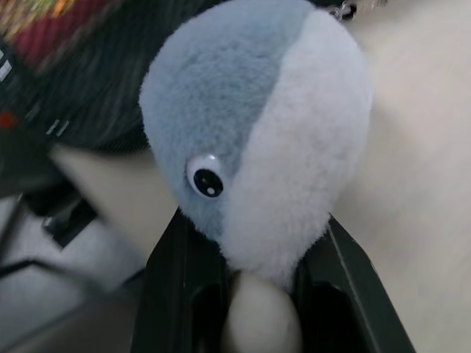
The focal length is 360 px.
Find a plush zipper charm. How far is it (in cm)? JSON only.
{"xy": [261, 130], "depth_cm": 6.0}
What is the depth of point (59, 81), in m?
0.139
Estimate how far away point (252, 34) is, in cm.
6.3
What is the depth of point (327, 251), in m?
0.065
